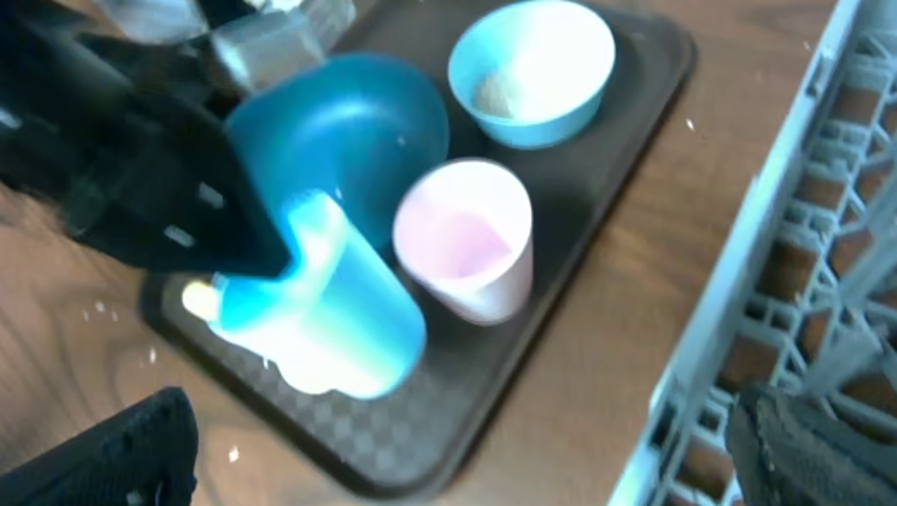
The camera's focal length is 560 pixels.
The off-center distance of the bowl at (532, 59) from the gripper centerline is 61 mm right.
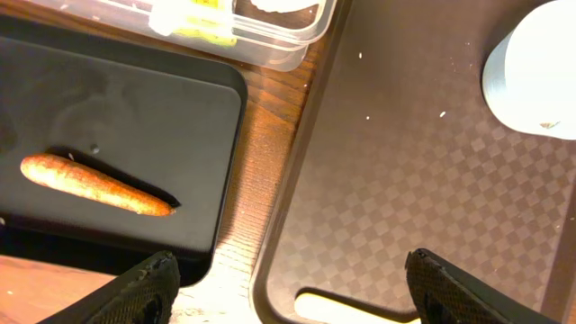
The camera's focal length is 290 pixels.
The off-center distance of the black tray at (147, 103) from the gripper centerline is 135 mm left.
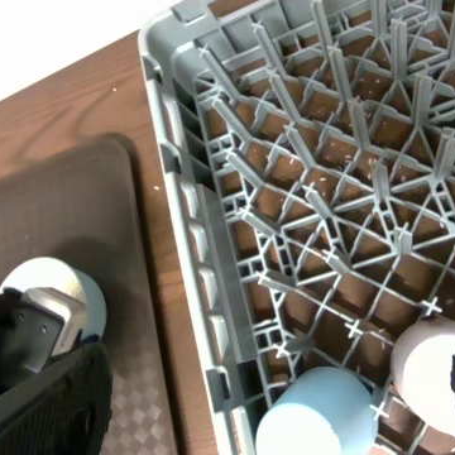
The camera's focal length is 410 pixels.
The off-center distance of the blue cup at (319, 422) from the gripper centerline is 28 mm right.
